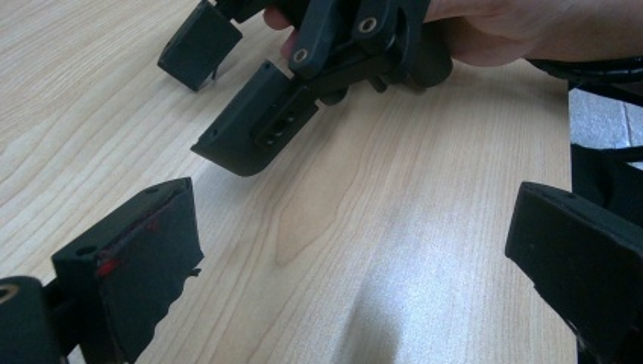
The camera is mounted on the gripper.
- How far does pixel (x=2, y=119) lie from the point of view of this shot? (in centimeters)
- 15.1 centimeters
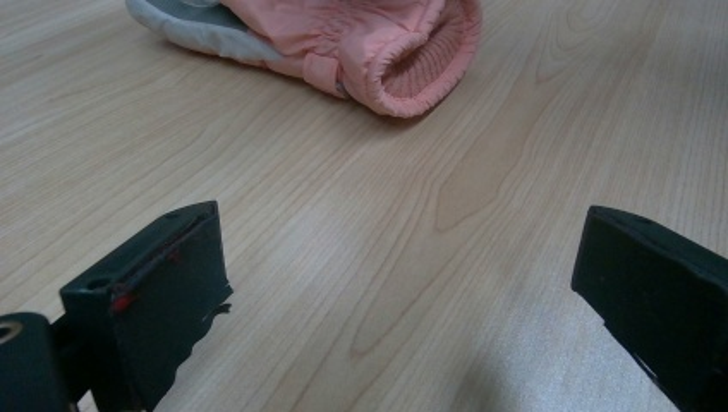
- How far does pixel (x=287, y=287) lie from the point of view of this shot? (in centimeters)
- 13.5 centimeters
